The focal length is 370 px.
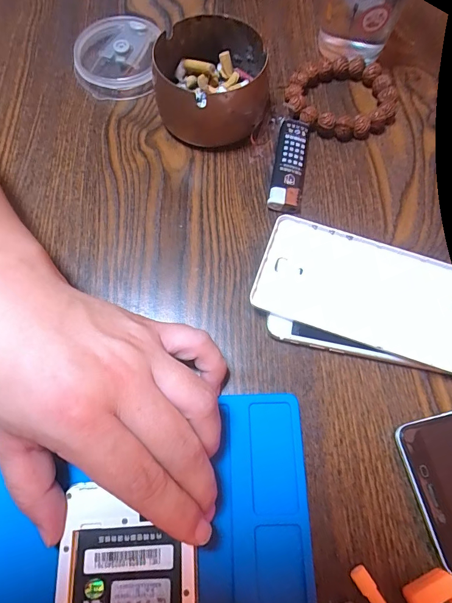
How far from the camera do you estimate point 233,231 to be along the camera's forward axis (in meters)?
0.268

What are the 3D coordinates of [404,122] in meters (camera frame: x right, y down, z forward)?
(0.148, -0.148, 0.305)

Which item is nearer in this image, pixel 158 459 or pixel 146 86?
pixel 158 459

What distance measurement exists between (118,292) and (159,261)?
35 mm

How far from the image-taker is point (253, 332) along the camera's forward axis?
0.791ft

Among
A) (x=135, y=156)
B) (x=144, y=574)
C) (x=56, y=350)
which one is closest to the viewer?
(x=56, y=350)

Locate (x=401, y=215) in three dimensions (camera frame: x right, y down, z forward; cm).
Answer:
(13.0, -6.4, 27.4)

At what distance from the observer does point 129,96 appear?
31.4cm

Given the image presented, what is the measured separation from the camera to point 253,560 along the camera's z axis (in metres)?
0.195

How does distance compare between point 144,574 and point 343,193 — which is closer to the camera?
point 144,574

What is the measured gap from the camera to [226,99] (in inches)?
10.04

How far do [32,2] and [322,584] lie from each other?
51.6 centimetres

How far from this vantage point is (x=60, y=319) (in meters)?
0.184

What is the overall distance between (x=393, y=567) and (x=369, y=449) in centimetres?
5.9

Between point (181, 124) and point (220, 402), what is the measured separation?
20.7 cm

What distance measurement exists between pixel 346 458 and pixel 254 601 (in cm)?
8.7

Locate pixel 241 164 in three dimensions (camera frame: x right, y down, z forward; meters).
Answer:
(0.012, -0.108, 0.289)

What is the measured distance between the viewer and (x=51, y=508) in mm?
186

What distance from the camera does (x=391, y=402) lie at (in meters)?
0.226

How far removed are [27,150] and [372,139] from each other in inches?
10.93

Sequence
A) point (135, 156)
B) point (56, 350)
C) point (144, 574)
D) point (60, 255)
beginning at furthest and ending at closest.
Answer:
1. point (135, 156)
2. point (60, 255)
3. point (144, 574)
4. point (56, 350)

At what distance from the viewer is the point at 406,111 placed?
30.8cm
